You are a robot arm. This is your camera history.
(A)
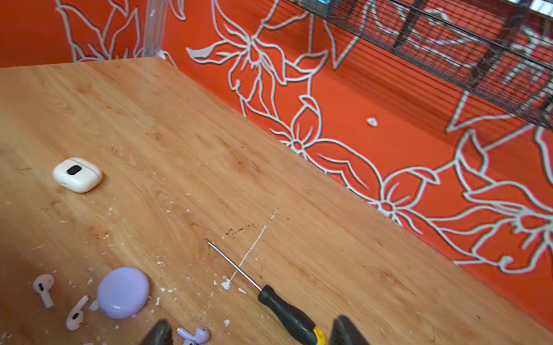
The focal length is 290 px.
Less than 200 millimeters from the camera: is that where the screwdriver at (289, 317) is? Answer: No
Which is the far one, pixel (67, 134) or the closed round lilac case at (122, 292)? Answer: Pixel (67, 134), by depth.
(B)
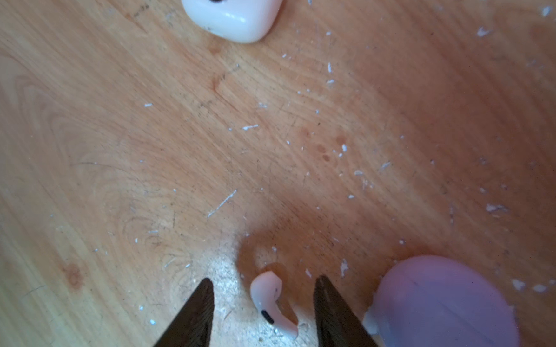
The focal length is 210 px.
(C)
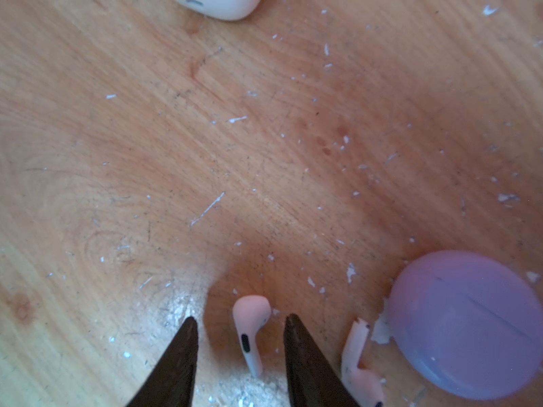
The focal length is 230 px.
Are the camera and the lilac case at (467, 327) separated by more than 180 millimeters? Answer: No
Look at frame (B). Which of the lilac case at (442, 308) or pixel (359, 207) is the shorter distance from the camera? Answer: Going with the lilac case at (442, 308).
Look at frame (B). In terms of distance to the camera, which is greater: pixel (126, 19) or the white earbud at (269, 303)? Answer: That's pixel (126, 19).
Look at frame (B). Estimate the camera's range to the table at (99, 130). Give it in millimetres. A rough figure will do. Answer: It's 129 millimeters away.
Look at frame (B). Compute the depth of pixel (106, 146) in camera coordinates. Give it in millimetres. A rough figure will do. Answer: 128 millimeters or so.
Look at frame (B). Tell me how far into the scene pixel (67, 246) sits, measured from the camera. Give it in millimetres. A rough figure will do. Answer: I'd estimate 129 millimeters.
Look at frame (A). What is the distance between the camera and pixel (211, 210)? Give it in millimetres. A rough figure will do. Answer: It's 437 millimeters away.
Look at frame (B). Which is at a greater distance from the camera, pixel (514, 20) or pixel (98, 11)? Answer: It would be pixel (98, 11).
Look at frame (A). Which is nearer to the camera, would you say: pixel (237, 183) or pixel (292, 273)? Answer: Pretty sure it's pixel (292, 273).
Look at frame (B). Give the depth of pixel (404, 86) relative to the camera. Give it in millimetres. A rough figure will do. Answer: It's about 113 millimeters away.
